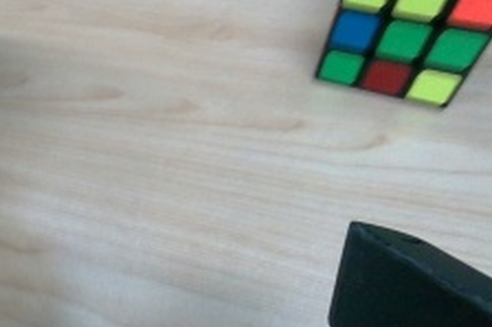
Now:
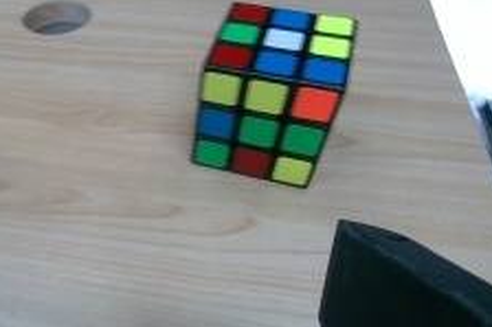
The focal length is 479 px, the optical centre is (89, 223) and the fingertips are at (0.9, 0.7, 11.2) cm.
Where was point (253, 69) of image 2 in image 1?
out of view
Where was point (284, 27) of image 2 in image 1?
out of view
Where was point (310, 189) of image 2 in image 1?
[451, 109]
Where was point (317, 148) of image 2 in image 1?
[472, 57]
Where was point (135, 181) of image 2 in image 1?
[254, 93]
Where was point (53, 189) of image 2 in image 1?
[168, 99]
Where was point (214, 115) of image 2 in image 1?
[354, 20]
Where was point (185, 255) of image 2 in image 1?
[311, 167]
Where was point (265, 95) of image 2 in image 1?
out of view
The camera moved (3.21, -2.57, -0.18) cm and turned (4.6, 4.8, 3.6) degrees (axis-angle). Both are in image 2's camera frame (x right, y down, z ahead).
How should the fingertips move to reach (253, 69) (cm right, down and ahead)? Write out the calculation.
In image 1: out of view, so can't triangulate
Estimated depth: about 19.0 cm
Right of the camera = (x - centre x) * depth / focal length = (253 - 89) * 19.0 / 479 = 6.5 cm
Down from the camera = (y - centre y) * depth / focal length = (69 - 223) * 19.0 / 479 = -6.1 cm
From the fingertips = (right, down, depth) - fingertips = (6.5, -6.1, 19.0) - (0.9, 0.7, 11.2) = (5.6, -6.8, 7.8) cm
Between the fingers? no
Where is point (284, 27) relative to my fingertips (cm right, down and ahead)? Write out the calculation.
In image 1: out of view, so can't triangulate
Estimated depth: about 20.7 cm
Right of the camera = (x - centre x) * depth / focal length = (284 - 89) * 20.7 / 479 = 8.4 cm
Down from the camera = (y - centre y) * depth / focal length = (27 - 223) * 20.7 / 479 = -8.5 cm
From the fingertips = (right, down, depth) - fingertips = (8.4, -8.5, 20.7) - (0.9, 0.7, 11.2) = (7.5, -9.2, 9.5) cm
Between the fingers? no
